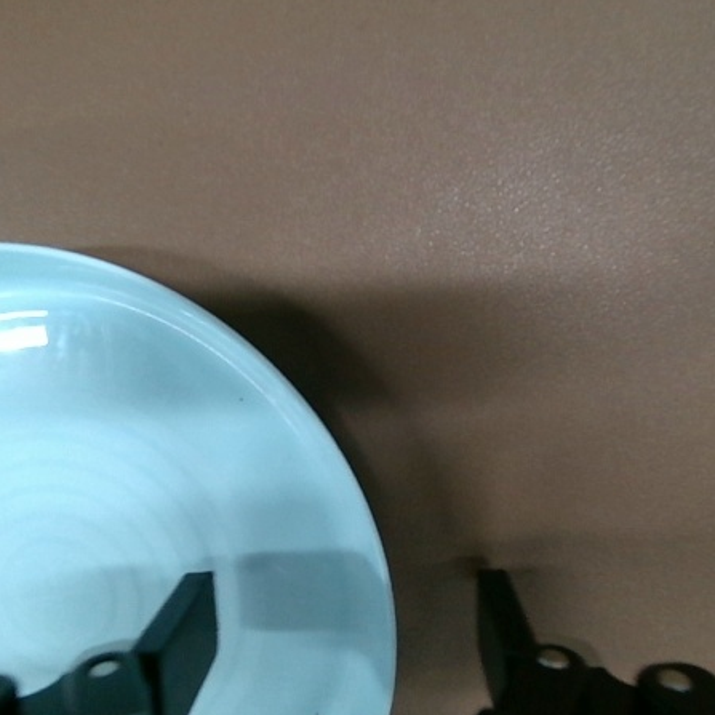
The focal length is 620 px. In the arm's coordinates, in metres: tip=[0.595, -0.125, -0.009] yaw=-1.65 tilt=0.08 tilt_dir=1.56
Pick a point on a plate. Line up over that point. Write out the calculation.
Plate: at (85, 443)
Spot straight below the gripper: (345, 595)
Error right in the image ≈ -0.069 m
Error up in the image ≈ 0.041 m
Image right, in the arm's axes = (cos(yaw), sin(yaw)) = (cos(-1.65), sin(-1.65)) = (-0.079, -0.997)
Image up, in the arm's axes = (-sin(yaw), cos(yaw)) = (0.997, -0.079)
Move = error right * image right + error up * image up = -0.069 * (-0.079, -0.997) + 0.041 * (0.997, -0.079) = (0.046, 0.066) m
Goal = tip + move = (0.595, -0.125) + (0.046, 0.066) = (0.641, -0.059) m
Distance to move = sqrt(0.046^2 + 0.066^2) = 0.080 m
Lined up before moving (within 0.02 m)? 0.080 >= 0.02, so no
